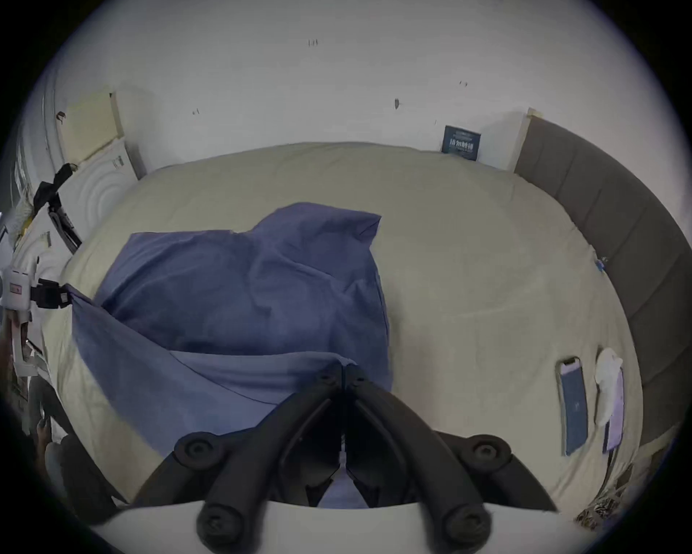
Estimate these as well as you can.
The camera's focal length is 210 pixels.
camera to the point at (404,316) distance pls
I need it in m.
Maybe 0.23 m.
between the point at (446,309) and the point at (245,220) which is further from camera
That would be the point at (245,220).
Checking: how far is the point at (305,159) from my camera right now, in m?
Roughly 0.57 m.
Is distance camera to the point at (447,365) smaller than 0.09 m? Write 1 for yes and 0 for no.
0
